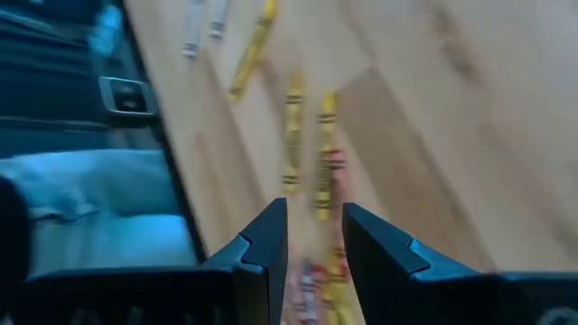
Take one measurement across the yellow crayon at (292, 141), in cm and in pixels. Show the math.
Physical span ≈ 9.3 cm
Endpoints: (290, 193), (295, 75)
Span in the image = sqrt((295 - 290)^2 + (193 - 75)^2) = 118 px
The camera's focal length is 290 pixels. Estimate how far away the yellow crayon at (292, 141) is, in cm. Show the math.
Depth = focal length * physical span / span in the image = 290 * 9.3 / 118 = 22.9 cm
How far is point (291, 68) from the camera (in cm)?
23.2
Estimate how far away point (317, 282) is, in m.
0.22
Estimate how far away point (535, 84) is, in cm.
14.9
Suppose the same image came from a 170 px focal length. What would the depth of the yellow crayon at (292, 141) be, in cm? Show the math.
Depth = focal length * physical span / span in the image = 170 * 9.3 / 118 = 13.4 cm
